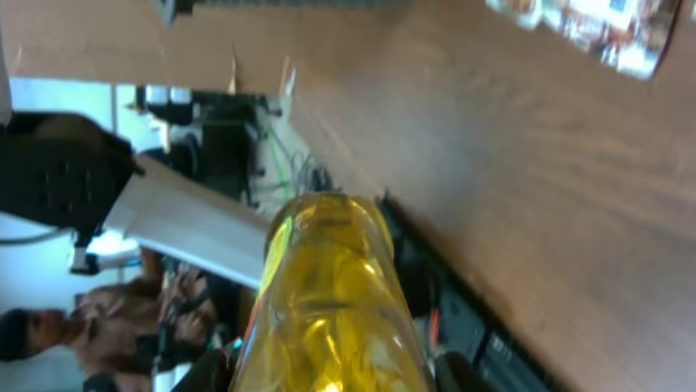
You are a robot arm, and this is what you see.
**Question:** What is the depth value of the spot at x=656, y=203?
**Answer:** 340 millimeters

**Question:** how much farther is the spot at x=430, y=123 compared to the spot at x=521, y=319
**Answer:** 116 millimeters

**Question:** Say the depth of the spot at x=73, y=130.
**Answer:** 339 millimeters

